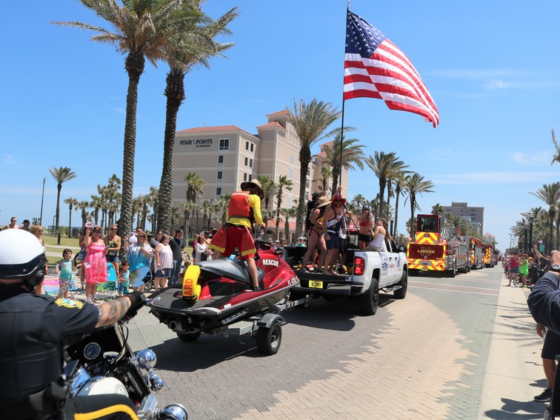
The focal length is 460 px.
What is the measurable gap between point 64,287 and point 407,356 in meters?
7.24

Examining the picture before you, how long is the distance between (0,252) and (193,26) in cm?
1779

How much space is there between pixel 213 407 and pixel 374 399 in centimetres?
182

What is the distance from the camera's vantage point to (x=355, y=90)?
1173cm

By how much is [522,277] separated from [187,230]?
181 feet

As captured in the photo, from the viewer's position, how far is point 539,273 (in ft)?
49.6

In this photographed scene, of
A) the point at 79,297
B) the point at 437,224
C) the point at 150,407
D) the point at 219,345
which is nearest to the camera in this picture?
the point at 150,407

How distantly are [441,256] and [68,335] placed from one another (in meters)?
26.5

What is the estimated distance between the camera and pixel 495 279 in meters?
28.2

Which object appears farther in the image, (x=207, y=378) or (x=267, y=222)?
(x=267, y=222)

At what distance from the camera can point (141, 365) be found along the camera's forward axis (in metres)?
3.03

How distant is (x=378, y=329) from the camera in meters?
9.05

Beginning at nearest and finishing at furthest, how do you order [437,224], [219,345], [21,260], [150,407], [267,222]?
[21,260] < [150,407] < [219,345] < [437,224] < [267,222]

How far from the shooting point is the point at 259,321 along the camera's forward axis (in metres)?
6.59

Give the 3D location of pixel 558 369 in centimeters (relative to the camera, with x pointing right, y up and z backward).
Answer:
(172, -98, -283)

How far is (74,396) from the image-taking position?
2.49m

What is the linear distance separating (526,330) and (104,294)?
10.1 metres

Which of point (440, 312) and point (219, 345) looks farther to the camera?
point (440, 312)

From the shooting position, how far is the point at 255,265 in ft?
22.6

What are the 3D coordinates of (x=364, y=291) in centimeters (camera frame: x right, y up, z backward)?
(172, -166, -935)

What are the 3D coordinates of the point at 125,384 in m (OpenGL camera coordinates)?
(-1.03, -1.16, -3.06)

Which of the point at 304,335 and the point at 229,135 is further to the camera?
the point at 229,135

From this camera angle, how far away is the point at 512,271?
76.7 ft
